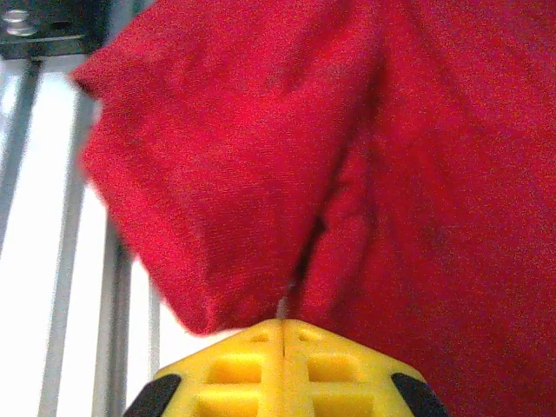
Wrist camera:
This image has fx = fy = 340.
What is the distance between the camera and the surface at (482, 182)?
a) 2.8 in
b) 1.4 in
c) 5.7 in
c) 5.7 in
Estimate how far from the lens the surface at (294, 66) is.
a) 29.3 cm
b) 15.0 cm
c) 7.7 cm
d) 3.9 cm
b) 15.0 cm
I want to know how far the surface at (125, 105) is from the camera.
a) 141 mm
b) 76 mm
a) 141 mm
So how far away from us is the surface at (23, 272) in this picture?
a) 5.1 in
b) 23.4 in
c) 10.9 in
a) 5.1 in
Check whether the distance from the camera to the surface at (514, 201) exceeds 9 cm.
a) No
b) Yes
b) Yes
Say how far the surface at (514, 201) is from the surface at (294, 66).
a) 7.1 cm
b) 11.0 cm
b) 11.0 cm
